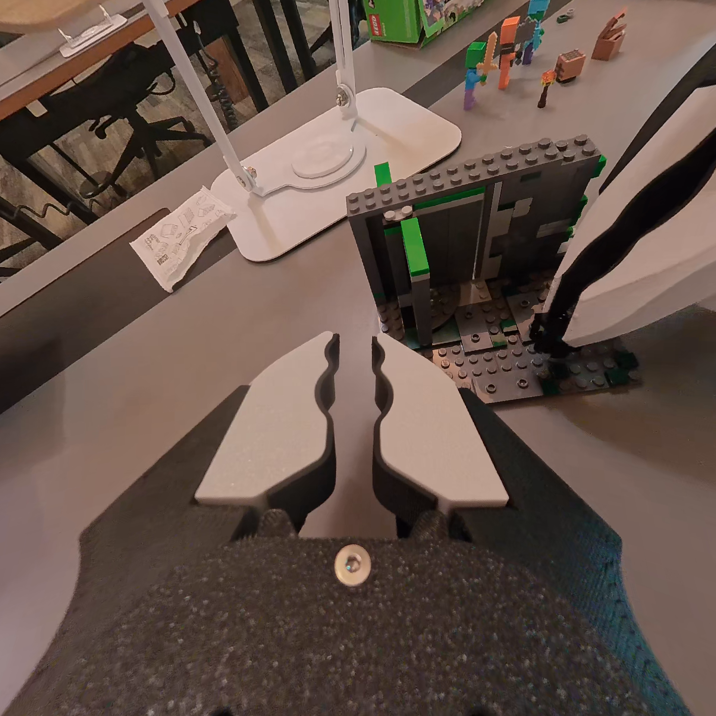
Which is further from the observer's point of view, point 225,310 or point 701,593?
point 225,310

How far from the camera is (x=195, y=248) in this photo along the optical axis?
28.5 centimetres

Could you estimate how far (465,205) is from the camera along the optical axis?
145 millimetres

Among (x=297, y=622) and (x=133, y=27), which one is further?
(x=133, y=27)

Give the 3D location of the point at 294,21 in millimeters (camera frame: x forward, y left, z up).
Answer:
(1051, 221, 1178)

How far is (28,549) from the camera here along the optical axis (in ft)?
0.632

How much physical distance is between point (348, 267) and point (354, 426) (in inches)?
4.97

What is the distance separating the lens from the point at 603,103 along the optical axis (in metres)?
0.249

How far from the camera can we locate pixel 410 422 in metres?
0.082

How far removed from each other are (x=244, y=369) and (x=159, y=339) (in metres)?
0.093

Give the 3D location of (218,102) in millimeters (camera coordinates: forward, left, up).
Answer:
(2143, 996, 1823)

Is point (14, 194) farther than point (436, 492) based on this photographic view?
Yes

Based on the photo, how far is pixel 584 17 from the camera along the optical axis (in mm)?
310

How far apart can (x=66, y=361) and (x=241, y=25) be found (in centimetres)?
397.1

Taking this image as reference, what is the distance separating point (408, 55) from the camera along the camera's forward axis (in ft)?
1.184

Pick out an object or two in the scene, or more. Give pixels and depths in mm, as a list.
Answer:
- crumpled paper parts bag (182, 236): 294 mm
- green box (395, 19): 356 mm

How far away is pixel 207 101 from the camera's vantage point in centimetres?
21.9

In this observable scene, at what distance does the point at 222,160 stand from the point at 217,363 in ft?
0.905
